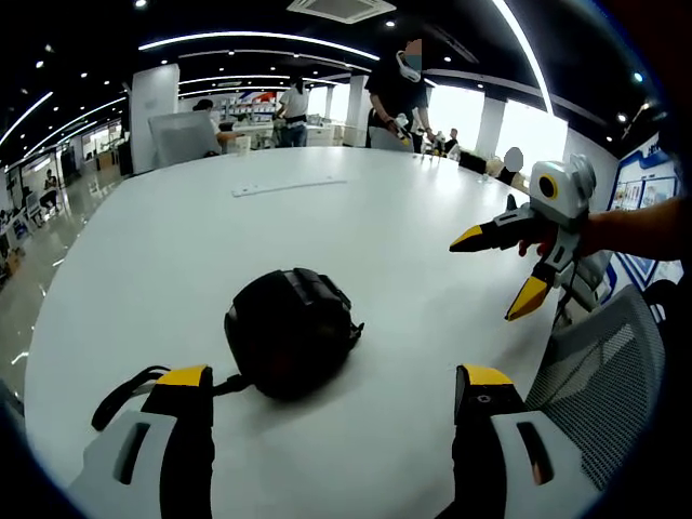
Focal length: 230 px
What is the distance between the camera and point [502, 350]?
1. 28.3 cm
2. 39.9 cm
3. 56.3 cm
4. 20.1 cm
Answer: 4.
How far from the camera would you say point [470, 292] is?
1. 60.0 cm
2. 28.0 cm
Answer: 2.
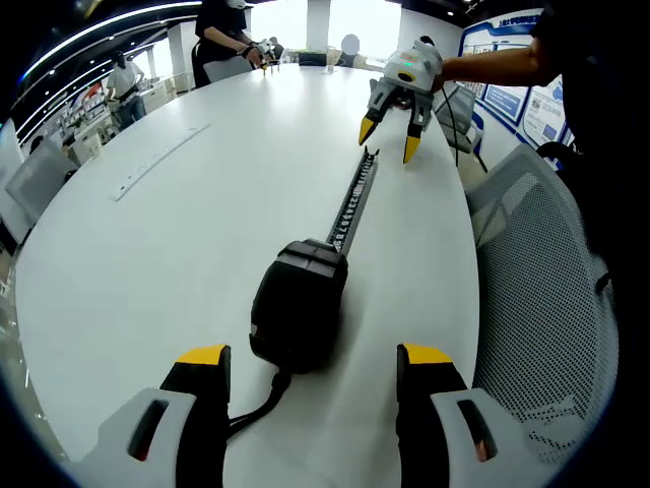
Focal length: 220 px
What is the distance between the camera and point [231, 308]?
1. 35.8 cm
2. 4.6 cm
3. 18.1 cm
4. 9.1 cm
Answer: 3.
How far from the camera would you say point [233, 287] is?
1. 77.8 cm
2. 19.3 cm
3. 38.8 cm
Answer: 2.
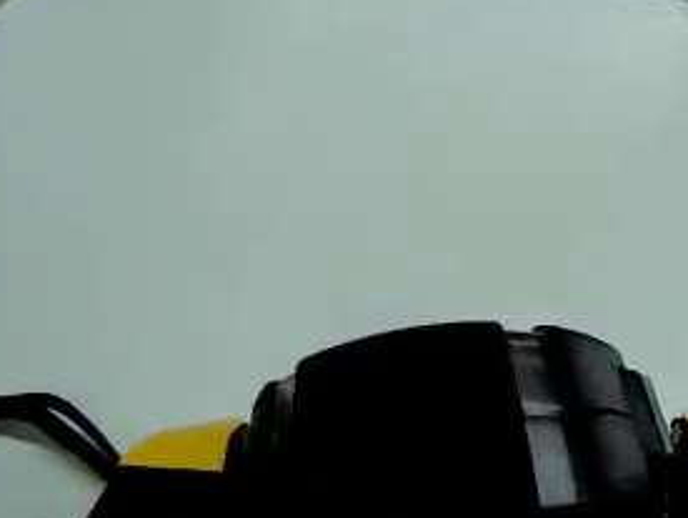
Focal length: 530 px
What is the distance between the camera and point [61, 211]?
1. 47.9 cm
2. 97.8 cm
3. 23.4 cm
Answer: 3.
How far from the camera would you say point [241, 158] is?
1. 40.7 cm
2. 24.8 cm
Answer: 2.
